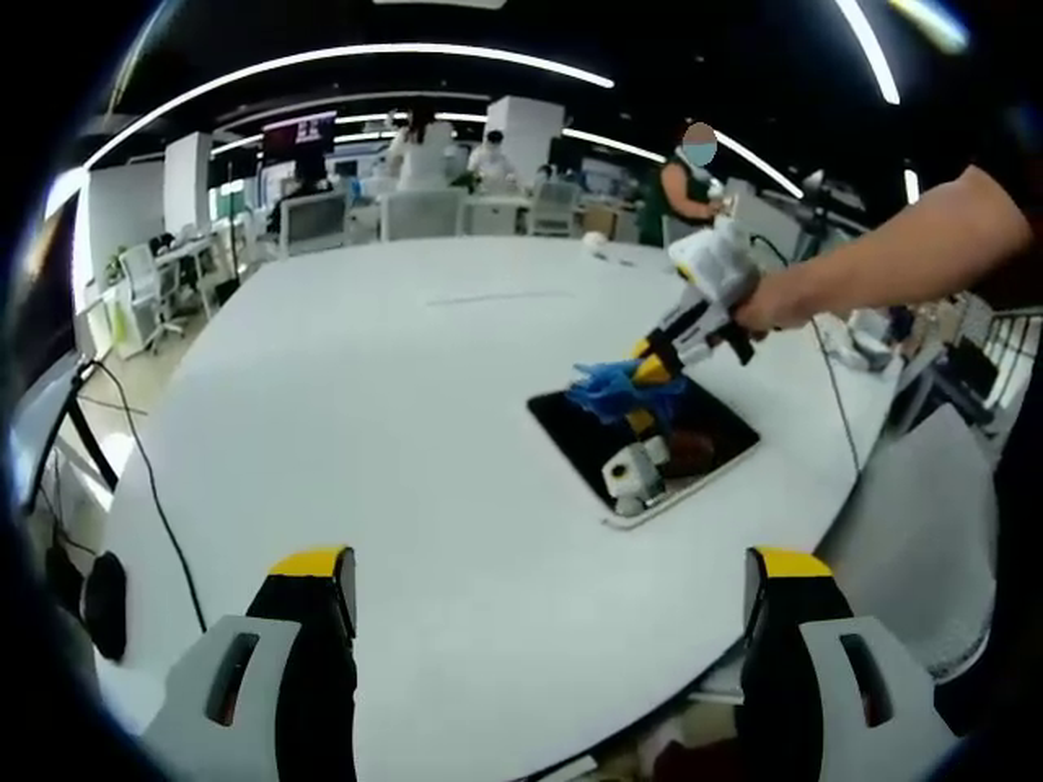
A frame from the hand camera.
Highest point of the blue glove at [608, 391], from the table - 3.4 cm
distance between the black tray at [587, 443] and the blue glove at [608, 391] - 7.0 cm
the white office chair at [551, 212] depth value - 280.6 cm
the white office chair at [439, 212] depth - 155.7 cm
